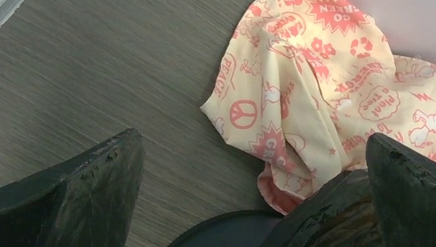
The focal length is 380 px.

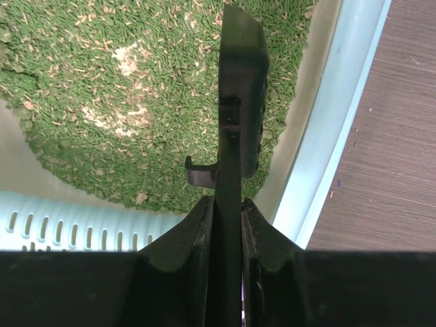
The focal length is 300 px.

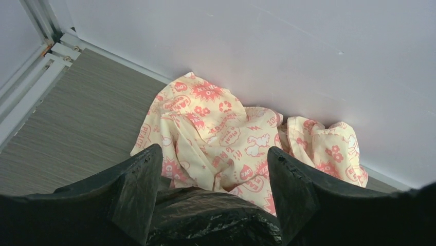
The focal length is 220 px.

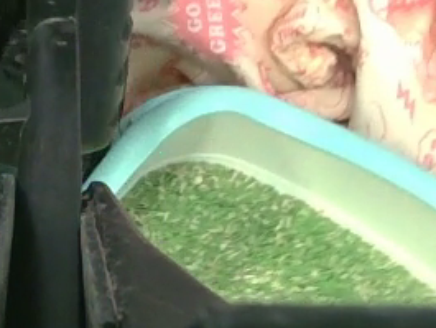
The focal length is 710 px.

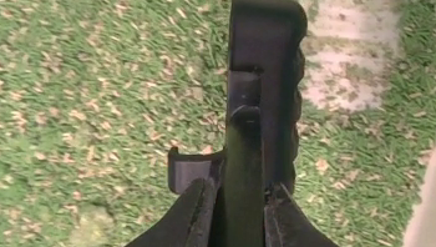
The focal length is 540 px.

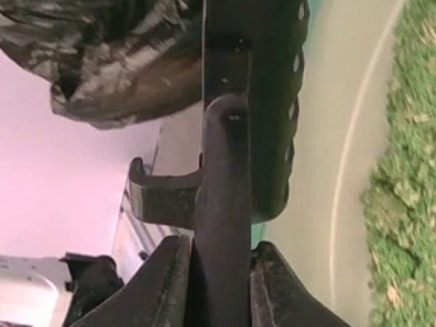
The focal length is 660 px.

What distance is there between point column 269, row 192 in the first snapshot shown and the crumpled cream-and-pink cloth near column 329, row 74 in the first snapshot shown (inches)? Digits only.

5.5

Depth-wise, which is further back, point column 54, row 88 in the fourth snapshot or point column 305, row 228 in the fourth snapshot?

point column 305, row 228 in the fourth snapshot

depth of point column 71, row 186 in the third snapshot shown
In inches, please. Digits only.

3.1

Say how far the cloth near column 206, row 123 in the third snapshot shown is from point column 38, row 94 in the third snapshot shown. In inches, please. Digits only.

12.3

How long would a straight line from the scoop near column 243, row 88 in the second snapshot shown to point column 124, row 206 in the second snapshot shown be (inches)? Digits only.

10.0

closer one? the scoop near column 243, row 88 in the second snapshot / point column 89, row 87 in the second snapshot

scoop near column 243, row 88 in the second snapshot

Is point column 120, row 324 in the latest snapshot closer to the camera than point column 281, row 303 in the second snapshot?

no

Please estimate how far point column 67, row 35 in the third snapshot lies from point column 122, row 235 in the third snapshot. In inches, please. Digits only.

20.3

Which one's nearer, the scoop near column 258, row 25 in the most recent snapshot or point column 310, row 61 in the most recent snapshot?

scoop near column 258, row 25 in the most recent snapshot

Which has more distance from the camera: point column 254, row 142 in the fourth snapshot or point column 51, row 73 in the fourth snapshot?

point column 254, row 142 in the fourth snapshot

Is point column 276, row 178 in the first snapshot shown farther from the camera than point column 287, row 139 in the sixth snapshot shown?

yes

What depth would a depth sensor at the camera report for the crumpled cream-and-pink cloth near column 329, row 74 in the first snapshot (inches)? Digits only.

15.8

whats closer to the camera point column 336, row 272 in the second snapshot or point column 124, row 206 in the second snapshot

point column 336, row 272 in the second snapshot

